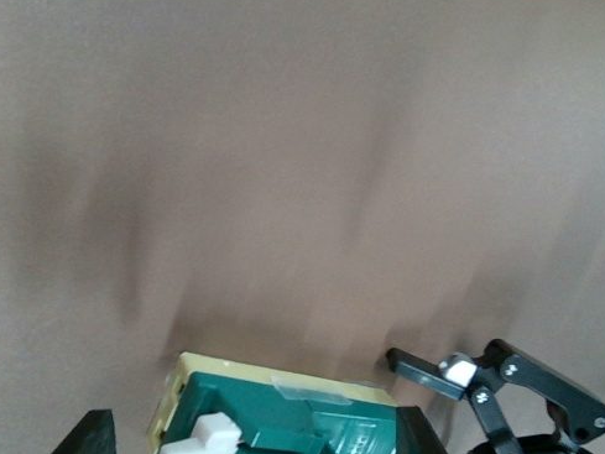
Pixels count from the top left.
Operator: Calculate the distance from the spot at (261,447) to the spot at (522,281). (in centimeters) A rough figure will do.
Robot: 19 cm
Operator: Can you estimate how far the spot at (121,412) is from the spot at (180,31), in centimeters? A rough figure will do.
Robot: 15 cm
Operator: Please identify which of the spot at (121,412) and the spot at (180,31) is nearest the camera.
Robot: the spot at (180,31)
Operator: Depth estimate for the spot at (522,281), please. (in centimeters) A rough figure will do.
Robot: 28 cm
